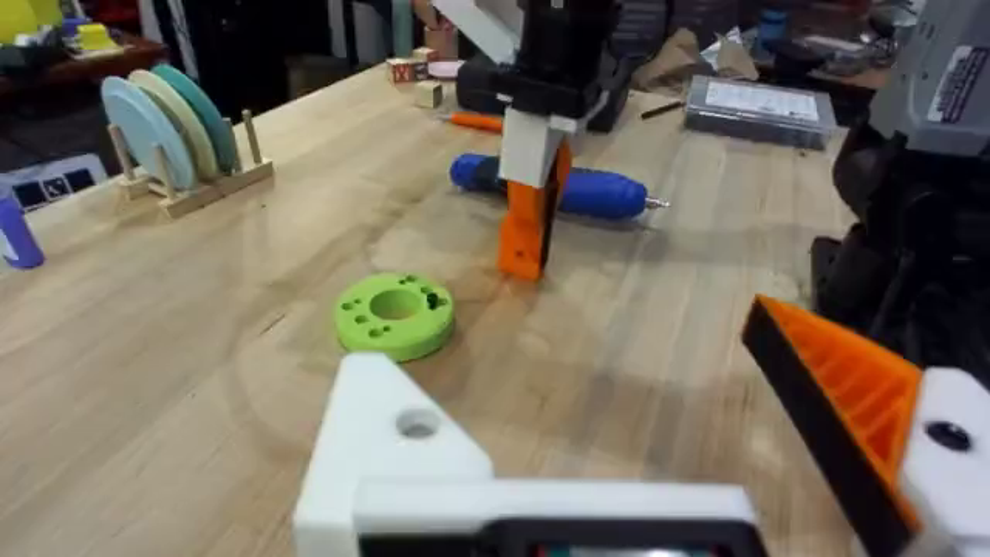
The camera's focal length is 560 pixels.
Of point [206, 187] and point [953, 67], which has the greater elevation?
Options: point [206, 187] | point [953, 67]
point [953, 67]
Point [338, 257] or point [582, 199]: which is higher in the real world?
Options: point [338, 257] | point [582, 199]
point [582, 199]
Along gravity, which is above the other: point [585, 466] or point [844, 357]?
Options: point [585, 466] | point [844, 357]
point [844, 357]
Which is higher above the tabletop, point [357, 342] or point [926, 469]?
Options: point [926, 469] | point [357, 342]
point [926, 469]
